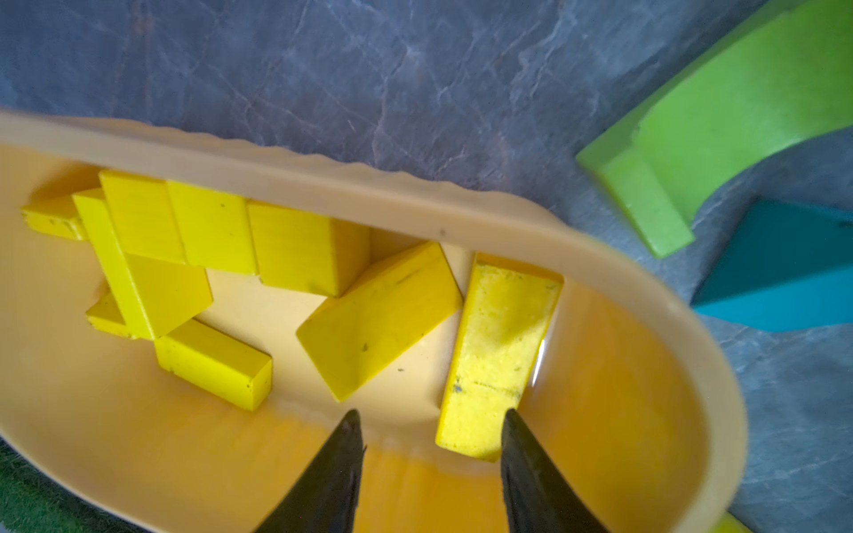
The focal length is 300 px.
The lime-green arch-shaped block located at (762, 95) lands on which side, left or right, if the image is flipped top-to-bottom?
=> Right
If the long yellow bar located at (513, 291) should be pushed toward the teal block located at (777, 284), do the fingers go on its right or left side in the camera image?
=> Left
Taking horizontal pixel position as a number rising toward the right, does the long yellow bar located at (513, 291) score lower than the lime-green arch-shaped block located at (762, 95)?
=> Yes
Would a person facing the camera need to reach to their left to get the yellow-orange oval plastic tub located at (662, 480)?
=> Yes
